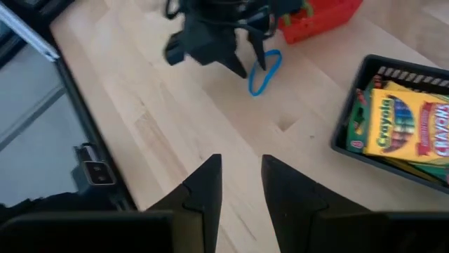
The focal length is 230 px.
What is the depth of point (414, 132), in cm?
21.9
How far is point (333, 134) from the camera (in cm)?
23.5
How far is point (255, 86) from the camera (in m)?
0.333
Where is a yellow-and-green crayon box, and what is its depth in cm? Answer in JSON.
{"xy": [409, 119], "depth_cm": 22.3}
